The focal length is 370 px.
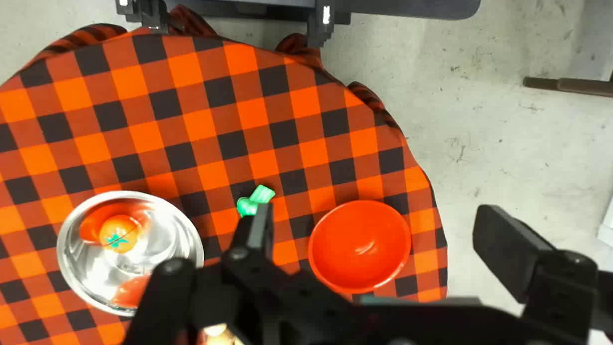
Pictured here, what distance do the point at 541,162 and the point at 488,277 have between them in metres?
0.50

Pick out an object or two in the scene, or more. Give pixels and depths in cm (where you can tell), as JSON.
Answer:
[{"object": "broccoli", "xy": [258, 197]}, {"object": "bowl", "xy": [165, 229], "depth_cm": 59.1}, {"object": "worktop", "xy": [187, 125], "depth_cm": 54.6}]

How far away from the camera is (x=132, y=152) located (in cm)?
55.1

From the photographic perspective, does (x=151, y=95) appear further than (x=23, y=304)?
No

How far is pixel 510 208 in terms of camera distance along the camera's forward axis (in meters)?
1.37

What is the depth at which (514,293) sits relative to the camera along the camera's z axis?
13.2 centimetres

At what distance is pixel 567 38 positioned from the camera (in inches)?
47.59

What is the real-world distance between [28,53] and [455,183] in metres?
1.44

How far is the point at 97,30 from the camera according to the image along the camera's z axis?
0.70 meters

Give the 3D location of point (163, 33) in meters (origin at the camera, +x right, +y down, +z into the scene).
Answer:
(-0.188, -0.183, 0.484)

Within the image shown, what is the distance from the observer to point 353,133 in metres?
0.57

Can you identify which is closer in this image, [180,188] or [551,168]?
[180,188]

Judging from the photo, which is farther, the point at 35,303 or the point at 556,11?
the point at 556,11

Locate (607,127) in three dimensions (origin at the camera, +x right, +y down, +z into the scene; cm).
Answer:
(107.1, -16.0, 131.3)

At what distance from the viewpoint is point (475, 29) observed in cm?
117.6

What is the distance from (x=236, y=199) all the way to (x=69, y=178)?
252 mm

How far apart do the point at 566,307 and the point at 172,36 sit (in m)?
0.53

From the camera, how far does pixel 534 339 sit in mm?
74
